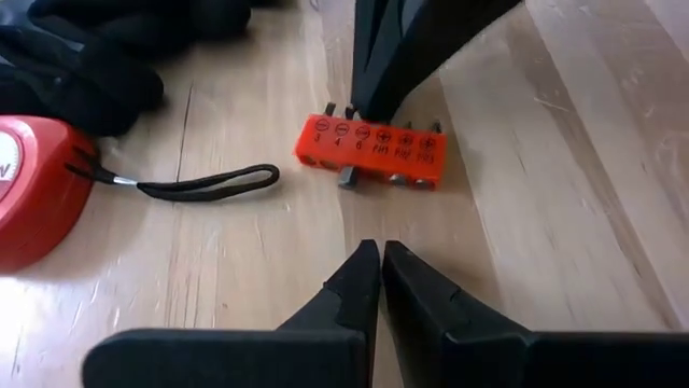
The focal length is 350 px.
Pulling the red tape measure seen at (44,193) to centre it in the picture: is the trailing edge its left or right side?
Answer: Left.
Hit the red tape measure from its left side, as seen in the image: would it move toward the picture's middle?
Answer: Yes.
